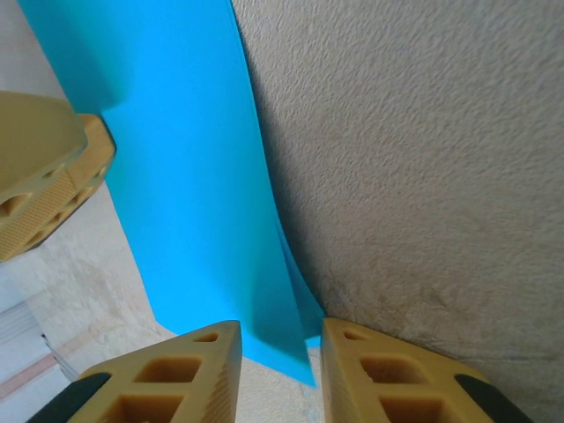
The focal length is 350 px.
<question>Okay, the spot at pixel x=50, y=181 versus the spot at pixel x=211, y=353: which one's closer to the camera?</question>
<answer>The spot at pixel x=211, y=353.</answer>
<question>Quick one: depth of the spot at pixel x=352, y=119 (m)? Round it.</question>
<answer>0.06 m.</answer>
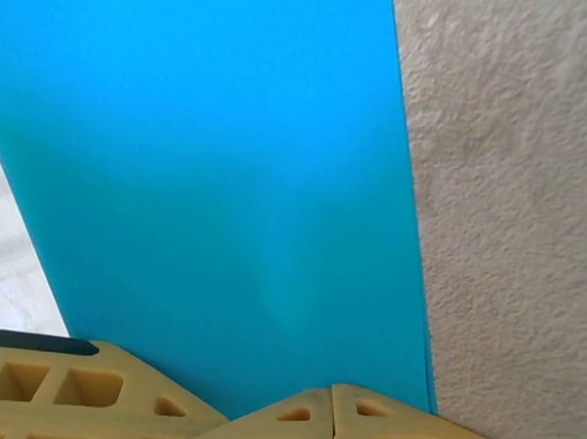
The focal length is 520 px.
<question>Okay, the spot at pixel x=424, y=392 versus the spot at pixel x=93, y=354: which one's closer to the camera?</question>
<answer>The spot at pixel x=424, y=392.</answer>
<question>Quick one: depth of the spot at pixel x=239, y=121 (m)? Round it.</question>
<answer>0.08 m.</answer>
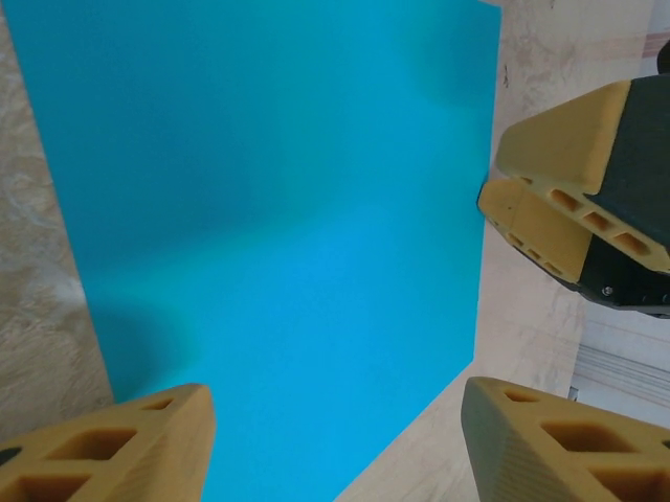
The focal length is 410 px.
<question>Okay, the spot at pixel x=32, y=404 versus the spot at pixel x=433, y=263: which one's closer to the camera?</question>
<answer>The spot at pixel x=32, y=404.</answer>
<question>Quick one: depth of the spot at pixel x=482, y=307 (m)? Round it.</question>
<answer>0.25 m.</answer>
